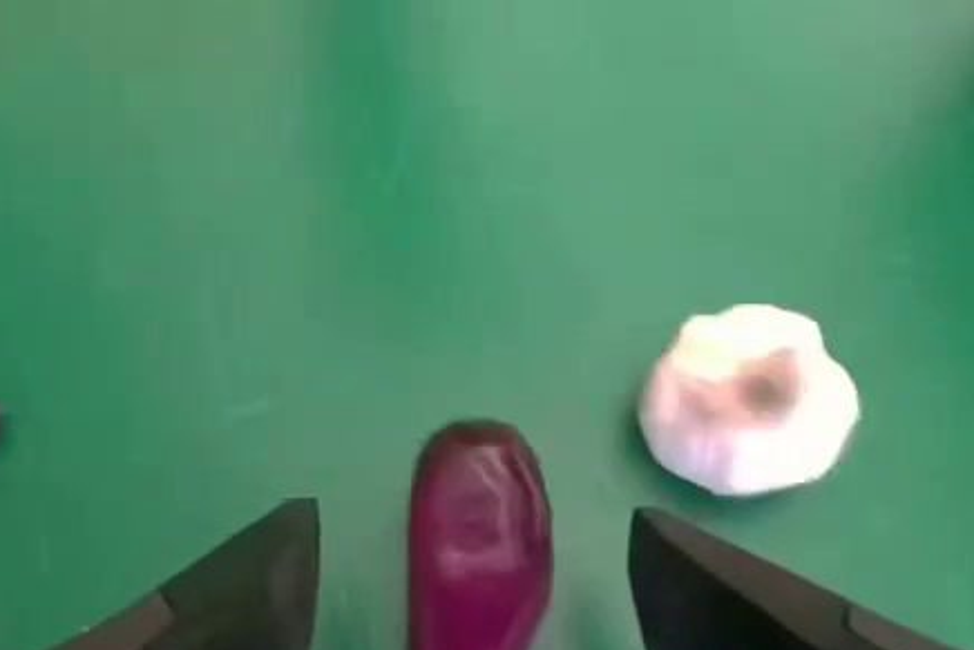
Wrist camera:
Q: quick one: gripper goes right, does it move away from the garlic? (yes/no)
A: no
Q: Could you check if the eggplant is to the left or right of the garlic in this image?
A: left
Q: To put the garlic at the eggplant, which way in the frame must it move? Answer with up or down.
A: down
